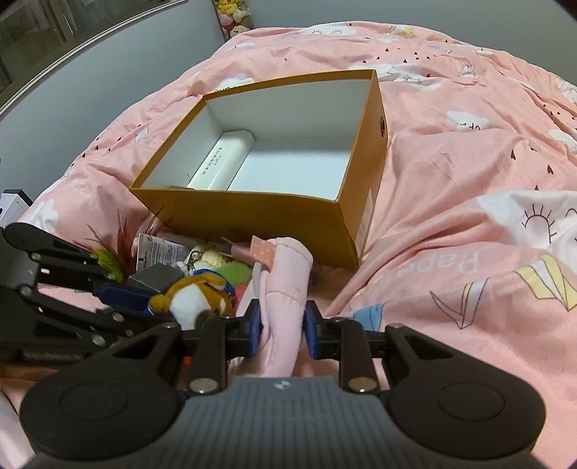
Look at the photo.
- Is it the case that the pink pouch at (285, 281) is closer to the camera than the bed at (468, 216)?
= Yep.
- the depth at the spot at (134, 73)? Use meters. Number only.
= 1.281
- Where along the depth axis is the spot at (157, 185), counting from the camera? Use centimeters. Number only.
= 37.4
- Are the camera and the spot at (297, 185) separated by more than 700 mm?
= Nope.
